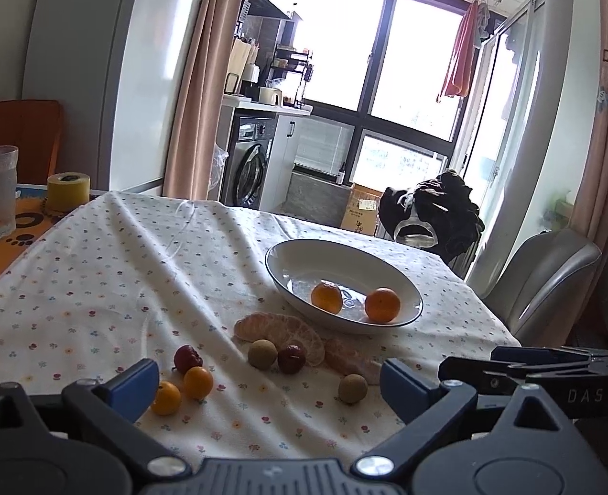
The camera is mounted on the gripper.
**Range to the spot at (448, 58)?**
2.43 m

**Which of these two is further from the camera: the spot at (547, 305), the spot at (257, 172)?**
The spot at (257, 172)

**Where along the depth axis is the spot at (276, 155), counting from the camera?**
2.52 m

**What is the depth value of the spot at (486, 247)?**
1.39 m

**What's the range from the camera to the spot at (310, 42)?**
2.75 m

